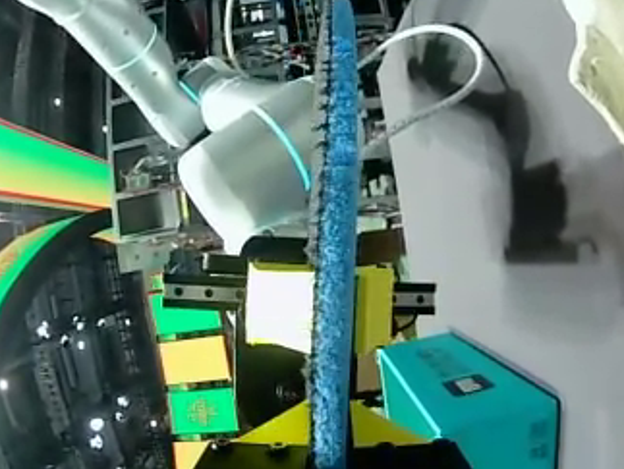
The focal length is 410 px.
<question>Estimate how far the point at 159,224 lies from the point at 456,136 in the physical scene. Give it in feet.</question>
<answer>6.9 feet.</answer>
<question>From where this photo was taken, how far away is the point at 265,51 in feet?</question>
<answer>7.9 feet.</answer>
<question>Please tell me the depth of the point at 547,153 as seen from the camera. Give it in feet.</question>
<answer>1.1 feet.</answer>
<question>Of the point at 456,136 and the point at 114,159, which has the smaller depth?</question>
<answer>The point at 456,136.</answer>
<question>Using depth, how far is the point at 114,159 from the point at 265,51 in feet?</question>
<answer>3.8 feet.</answer>
